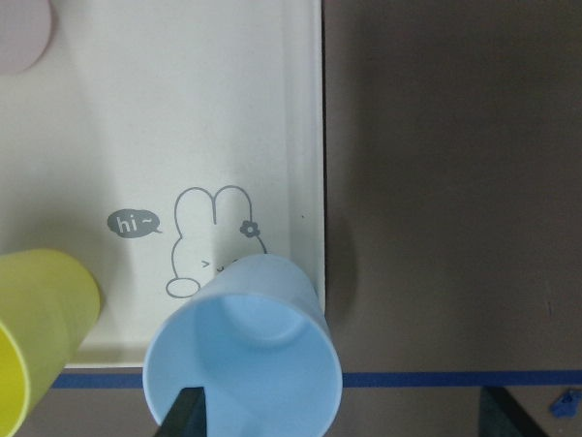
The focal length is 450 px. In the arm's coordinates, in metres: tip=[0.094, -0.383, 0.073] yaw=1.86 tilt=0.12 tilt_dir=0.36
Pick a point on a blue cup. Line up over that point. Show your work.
Blue cup: at (246, 373)
Going straight down, the gripper lands at: (344, 372)
Gap right in the image ≈ -0.046 m
Gap up in the image ≈ -0.030 m
Image right, in the arm's axes = (cos(yaw), sin(yaw)) = (cos(1.86), sin(1.86)) = (-0.285, 0.958)
Image up, in the arm's axes = (-sin(yaw), cos(yaw)) = (-0.958, -0.285)
Move = gap right * image right + gap up * image up = -0.046 * (-0.285, 0.958) + (-0.030) * (-0.958, -0.285) = (0.042, -0.036) m
New position = tip + move = (0.094, -0.383) + (0.042, -0.036) = (0.136, -0.419) m
Length of the move = sqrt(0.042^2 + (-0.036)^2) = 0.055 m
Lined up before moving (within 0.02 m)? 0.055 >= 0.02, so no
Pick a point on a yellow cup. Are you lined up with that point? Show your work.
Yellow cup: at (40, 330)
Going straight down, the gripper lands at: (344, 372)
Gap right in the image ≈ -0.125 m
Gap up in the image ≈ 0.013 m
Image right, in the arm's axes = (cos(yaw), sin(yaw)) = (cos(1.86), sin(1.86)) = (-0.285, 0.958)
Image up, in the arm's axes = (-sin(yaw), cos(yaw)) = (-0.958, -0.285)
Move = gap right * image right + gap up * image up = -0.125 * (-0.285, 0.958) + 0.013 * (-0.958, -0.285) = (0.023, -0.123) m
New position = tip + move = (0.094, -0.383) + (0.023, -0.123) = (0.117, -0.506) m
Length of the move = sqrt(0.023^2 + (-0.123)^2) = 0.125 m
Lined up (within 0.02 m)? 0.125 >= 0.02, so no
